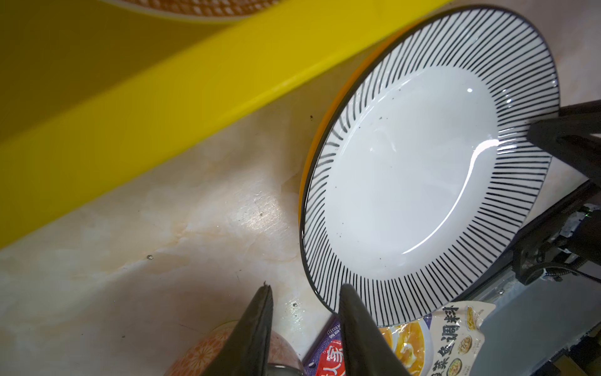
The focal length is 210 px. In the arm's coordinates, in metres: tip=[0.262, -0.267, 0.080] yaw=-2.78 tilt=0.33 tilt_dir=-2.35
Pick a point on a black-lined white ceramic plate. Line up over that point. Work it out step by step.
Black-lined white ceramic plate: pixel (428, 171)
Where the gripper would land: (272, 220)
Offset right in the picture ≈ 0.121 m
Offset up in the picture ≈ 0.031 m
Picture right, in the arm's axes = (cos(yaw), sin(yaw)) = (cos(-2.78), sin(-2.78)) = (-0.935, -0.354)
Picture up, in the arm's axes = (-sin(yaw), cos(yaw)) = (0.354, -0.935)
Move = offset right * picture right + offset up * picture up = 0.121 * (-0.935, -0.354) + 0.031 * (0.354, -0.935) = (-0.102, -0.072) m
Goal = tip + move = (0.262, -0.267) + (-0.102, -0.072) = (0.160, -0.339) m
Distance to move = sqrt((-0.102)^2 + (-0.072)^2) = 0.125 m
Lined up to begin with (within 0.02 m)? 0.125 >= 0.02, so no
